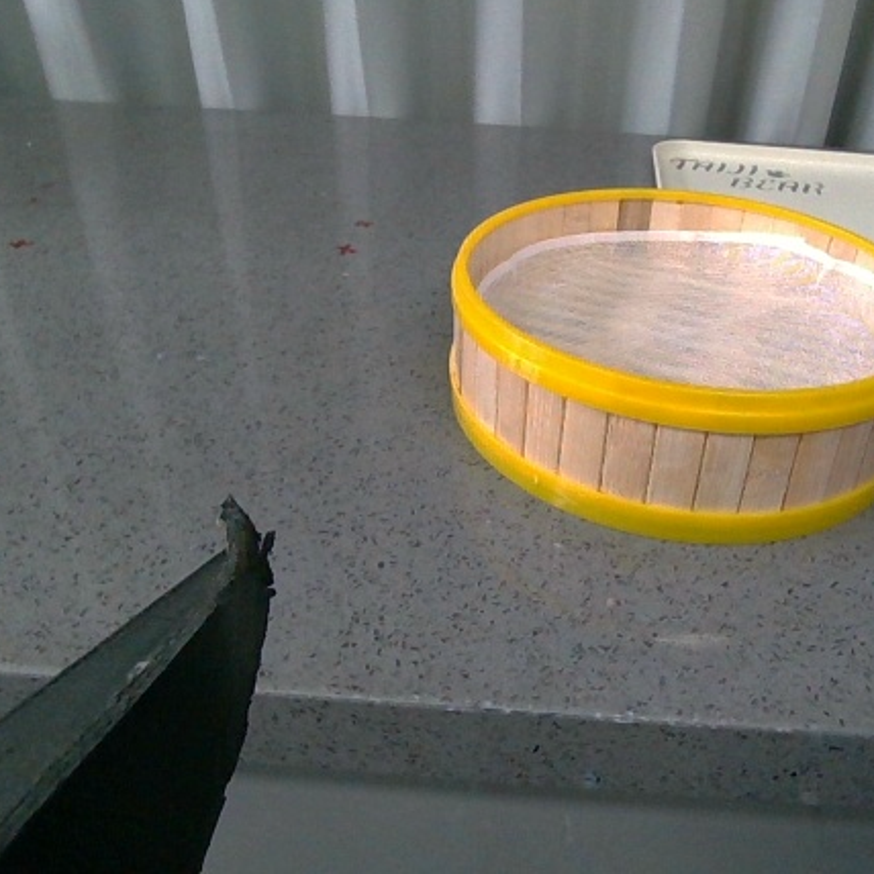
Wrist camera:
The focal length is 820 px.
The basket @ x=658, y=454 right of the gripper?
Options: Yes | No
Yes
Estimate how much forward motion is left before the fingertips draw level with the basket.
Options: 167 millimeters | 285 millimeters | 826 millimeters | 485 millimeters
167 millimeters
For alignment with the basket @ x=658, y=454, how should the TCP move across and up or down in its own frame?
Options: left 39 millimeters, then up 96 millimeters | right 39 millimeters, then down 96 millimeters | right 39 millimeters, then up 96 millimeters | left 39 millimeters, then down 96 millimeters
right 39 millimeters, then down 96 millimeters
